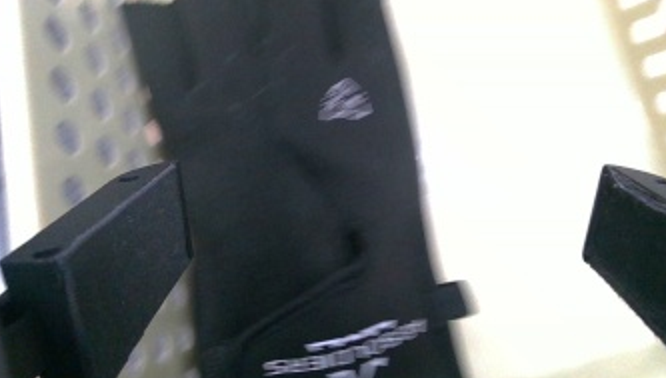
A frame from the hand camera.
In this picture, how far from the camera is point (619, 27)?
Approximately 171 millimeters.
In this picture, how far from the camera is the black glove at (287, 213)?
Approximately 154 millimeters.
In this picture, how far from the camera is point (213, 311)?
Approximately 154 millimeters.
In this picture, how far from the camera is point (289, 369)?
Approximately 152 millimeters.
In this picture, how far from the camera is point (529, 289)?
Approximately 163 millimeters.
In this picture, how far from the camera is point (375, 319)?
Approximately 154 millimeters.
